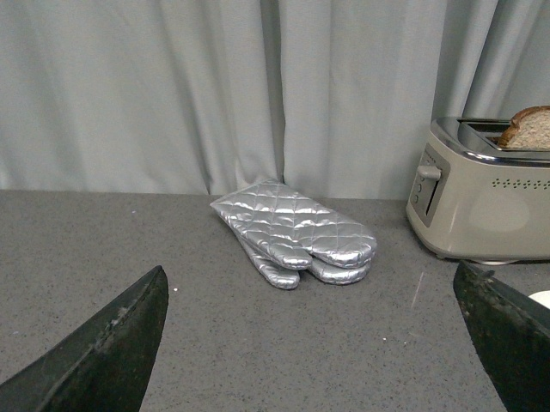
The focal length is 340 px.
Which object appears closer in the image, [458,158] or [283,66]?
[458,158]

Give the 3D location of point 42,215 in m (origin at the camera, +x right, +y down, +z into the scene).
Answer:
(-0.416, 0.009, 0.609)

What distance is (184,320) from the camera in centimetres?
42.7

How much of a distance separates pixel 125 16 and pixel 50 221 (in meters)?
0.363

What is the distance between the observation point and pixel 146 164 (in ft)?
2.148

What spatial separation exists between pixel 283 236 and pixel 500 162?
1.000ft

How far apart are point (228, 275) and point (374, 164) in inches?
13.82

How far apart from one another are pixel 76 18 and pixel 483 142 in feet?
2.054

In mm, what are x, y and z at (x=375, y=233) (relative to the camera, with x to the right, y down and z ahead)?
(176, 40, 595)

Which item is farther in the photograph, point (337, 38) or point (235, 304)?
point (337, 38)

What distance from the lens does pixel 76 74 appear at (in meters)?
0.565

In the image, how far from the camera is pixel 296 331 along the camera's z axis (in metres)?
0.417

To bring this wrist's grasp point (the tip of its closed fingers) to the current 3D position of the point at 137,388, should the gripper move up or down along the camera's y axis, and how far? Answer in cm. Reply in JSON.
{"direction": "down", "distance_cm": 2.4}

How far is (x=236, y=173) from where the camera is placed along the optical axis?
0.669 metres

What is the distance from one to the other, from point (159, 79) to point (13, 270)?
0.365 metres

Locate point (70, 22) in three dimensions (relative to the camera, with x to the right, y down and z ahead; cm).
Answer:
(-31.6, -29.1, 52.4)

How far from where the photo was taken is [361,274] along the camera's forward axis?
487mm

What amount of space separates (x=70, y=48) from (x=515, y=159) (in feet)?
2.187

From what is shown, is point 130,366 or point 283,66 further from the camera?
point 283,66

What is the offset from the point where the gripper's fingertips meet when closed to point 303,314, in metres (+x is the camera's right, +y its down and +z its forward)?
(0.027, 0.115, 0.340)

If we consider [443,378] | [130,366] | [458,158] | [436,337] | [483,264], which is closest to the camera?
[130,366]

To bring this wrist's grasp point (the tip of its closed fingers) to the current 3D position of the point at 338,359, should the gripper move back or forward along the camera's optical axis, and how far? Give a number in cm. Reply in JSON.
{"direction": "forward", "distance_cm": 28.4}

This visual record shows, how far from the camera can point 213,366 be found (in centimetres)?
37.4

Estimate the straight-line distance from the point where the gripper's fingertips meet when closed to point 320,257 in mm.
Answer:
395

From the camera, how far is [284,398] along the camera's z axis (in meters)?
0.347

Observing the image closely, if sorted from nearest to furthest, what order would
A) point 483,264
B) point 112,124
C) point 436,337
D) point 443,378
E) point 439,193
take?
1. point 443,378
2. point 436,337
3. point 439,193
4. point 483,264
5. point 112,124

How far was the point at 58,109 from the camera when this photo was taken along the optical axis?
0.601 metres
